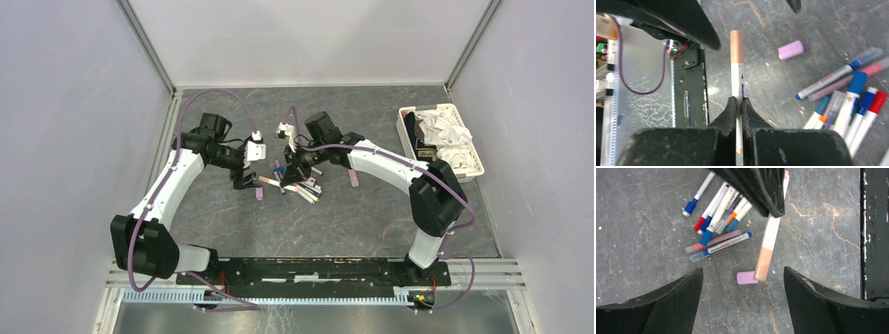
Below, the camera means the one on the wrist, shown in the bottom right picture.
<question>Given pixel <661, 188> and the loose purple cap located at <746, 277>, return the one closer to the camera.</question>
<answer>loose purple cap located at <746, 277></answer>
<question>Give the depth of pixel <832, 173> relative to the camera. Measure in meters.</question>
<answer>0.293</answer>
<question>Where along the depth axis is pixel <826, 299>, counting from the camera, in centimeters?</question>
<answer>7.3</answer>
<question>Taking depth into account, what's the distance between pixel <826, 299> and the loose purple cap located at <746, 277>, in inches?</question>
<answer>8.7</answer>
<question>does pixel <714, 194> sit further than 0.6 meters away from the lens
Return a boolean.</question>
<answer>false</answer>
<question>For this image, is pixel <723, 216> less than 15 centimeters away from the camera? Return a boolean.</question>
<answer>false</answer>
